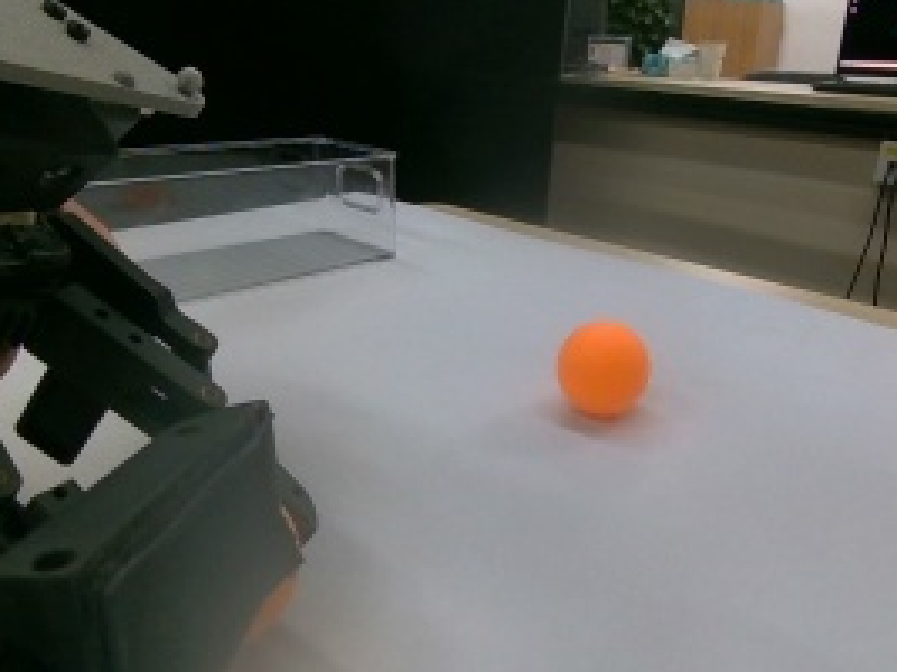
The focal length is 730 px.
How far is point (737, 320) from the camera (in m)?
0.427
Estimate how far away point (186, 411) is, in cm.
19.2
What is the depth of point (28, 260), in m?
0.175
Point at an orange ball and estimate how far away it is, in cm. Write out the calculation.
Location: (606, 367)
Edge pixels: (570, 402), (636, 335)
Size in the image = sqrt((636 - 570)^2 + (402 - 335)^2) = 94 px
Physical size: about 3.9 cm
Distance = focal length * physical size / size in the image = 730 * 3.9 / 94 = 30.3 cm
